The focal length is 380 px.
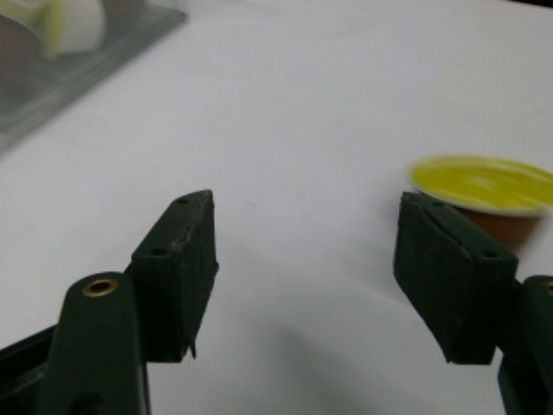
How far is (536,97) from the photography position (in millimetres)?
229

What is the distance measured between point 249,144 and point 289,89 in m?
0.056

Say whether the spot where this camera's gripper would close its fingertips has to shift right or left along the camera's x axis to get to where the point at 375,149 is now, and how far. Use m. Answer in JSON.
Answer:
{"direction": "right", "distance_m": 0.044}

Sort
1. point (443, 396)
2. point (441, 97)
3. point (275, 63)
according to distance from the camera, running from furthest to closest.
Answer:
point (275, 63)
point (441, 97)
point (443, 396)

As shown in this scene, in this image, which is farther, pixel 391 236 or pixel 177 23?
pixel 177 23

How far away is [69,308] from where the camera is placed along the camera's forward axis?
0.204ft

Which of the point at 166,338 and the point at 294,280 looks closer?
the point at 166,338

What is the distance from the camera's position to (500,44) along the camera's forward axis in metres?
0.268

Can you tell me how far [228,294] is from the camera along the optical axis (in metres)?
0.149

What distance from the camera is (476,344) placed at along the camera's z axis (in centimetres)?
7.4

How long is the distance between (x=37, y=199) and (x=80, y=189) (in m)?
0.020

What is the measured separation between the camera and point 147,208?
0.177m

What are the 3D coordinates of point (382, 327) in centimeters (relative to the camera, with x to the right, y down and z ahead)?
(4.0, 4.5, 14.1)

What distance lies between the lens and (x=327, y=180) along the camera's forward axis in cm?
18.7

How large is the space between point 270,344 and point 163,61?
20.6cm

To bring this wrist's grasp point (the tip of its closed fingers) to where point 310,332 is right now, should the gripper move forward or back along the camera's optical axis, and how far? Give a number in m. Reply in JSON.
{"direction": "forward", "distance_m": 0.027}

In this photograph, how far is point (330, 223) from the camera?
171mm

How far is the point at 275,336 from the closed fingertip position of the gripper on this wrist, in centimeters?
5.0

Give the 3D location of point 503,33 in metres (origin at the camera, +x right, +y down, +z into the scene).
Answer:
(0.169, -0.130, 0.278)

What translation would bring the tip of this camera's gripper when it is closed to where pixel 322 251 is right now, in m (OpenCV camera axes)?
(0.011, 0.012, 0.049)

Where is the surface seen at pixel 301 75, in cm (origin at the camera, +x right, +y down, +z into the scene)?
(1.6, -8.6, 24.5)

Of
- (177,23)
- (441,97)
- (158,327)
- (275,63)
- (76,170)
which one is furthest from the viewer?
(177,23)

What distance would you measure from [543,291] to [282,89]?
0.642 feet

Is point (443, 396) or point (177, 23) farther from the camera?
point (177, 23)

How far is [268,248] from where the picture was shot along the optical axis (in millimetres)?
163

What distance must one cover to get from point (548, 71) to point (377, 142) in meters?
0.143
